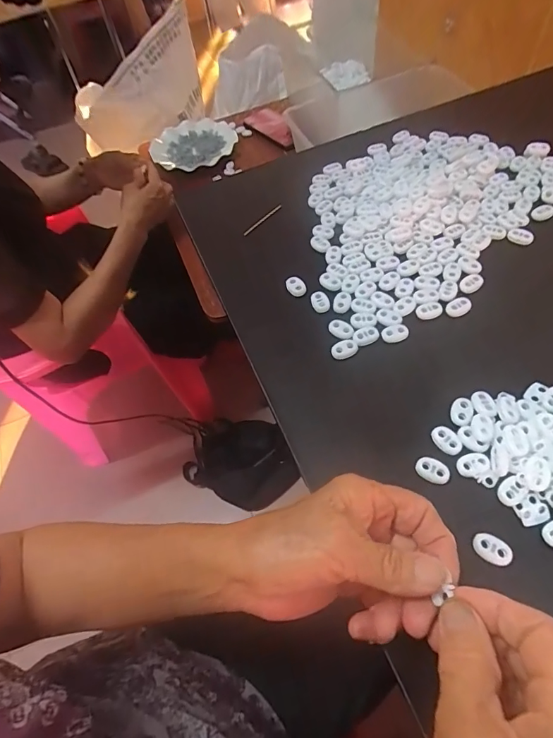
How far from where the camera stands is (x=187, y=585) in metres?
0.24

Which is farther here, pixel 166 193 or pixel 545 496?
pixel 166 193

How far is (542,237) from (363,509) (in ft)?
1.11

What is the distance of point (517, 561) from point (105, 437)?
3.291 ft

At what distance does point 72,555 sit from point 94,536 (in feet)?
0.06

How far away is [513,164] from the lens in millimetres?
456

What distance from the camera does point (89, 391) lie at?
0.94m

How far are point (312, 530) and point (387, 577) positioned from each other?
43mm

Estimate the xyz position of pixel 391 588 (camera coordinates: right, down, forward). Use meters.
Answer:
(0.057, 0.108, 0.207)

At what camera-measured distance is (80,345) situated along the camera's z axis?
26.98 inches

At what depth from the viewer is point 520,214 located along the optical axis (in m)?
0.41

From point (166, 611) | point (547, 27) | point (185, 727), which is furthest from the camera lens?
point (547, 27)

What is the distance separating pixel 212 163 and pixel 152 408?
58.3cm

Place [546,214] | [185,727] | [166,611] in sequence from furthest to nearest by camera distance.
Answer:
[546,214]
[185,727]
[166,611]

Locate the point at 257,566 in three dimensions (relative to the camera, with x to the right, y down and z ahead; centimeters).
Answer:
(-1.0, 10.1, 21.4)

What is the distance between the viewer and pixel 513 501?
27.6 centimetres

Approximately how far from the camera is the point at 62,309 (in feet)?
2.24

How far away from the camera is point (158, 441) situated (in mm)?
1140

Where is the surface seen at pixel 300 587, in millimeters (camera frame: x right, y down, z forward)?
(12, 109, 209)

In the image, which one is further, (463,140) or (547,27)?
(547,27)

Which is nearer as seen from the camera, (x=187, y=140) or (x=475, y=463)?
(x=475, y=463)

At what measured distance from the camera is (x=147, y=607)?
0.26m

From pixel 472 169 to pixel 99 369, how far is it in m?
0.76
